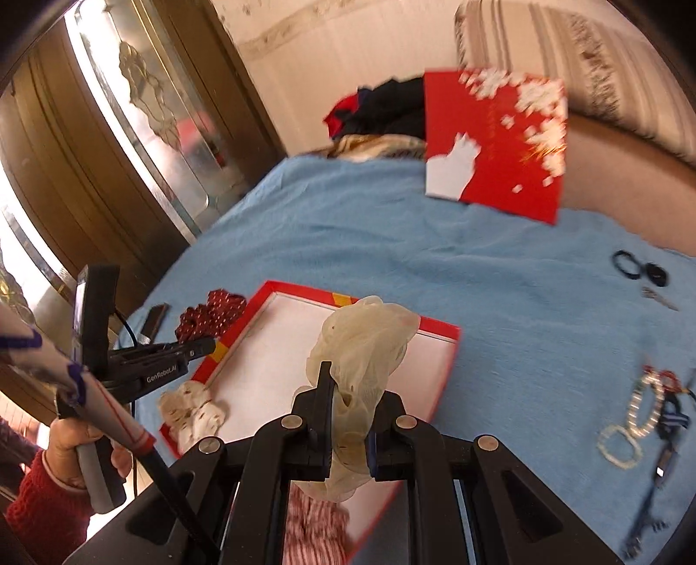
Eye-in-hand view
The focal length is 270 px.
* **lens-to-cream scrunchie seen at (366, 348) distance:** 12 cm.
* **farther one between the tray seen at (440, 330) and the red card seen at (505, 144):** The red card.
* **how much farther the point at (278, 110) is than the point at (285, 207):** 36 cm.
